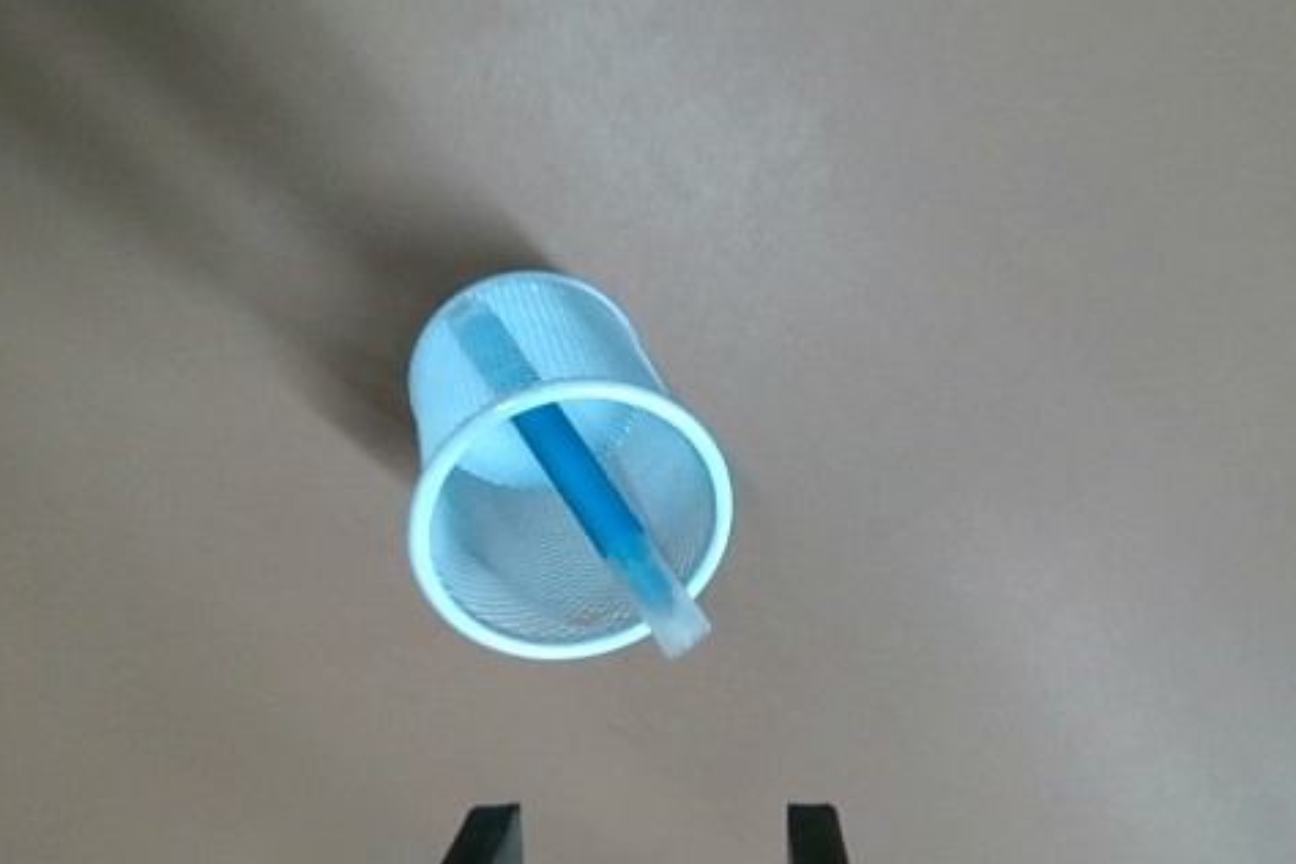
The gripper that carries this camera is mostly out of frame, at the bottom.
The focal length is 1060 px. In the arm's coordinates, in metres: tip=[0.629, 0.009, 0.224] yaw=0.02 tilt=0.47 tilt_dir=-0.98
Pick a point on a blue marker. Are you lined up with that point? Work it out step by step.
Blue marker: pixel (575, 468)
Where the gripper would land: (522, 405)
Offset right in the image ≈ 0.012 m
Offset up in the image ≈ -0.015 m
Image right, in the arm's axes = (cos(yaw), sin(yaw)) = (cos(0.02), sin(0.02)) = (1.000, 0.020)
Image up, in the arm's axes = (-sin(yaw), cos(yaw)) = (-0.020, 1.000)
Move = offset right × image right + offset up × image up = 0.012 × (1.000, 0.020) + (-0.015) × (-0.020, 1.000) = (0.012, -0.015) m
Target = tip + move = (0.629, 0.009) + (0.012, -0.015) = (0.641, -0.006) m
Length of the move = √(0.012² + (-0.015)²) = 0.019 m
Lined up (within 0.02 m)? 0.019 < 0.02, so yes
